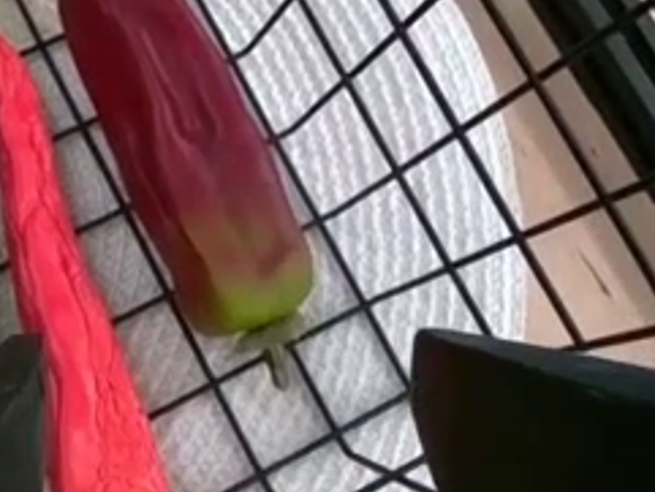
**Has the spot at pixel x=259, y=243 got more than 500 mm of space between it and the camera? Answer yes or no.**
no

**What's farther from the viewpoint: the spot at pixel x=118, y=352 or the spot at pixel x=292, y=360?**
the spot at pixel x=292, y=360

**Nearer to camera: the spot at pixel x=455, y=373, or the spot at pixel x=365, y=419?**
the spot at pixel x=455, y=373

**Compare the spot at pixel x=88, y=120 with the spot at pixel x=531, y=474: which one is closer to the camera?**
the spot at pixel x=531, y=474

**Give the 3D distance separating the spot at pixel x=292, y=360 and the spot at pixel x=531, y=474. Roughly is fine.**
~181 mm

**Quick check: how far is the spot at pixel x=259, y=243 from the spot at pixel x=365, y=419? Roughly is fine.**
~66 mm

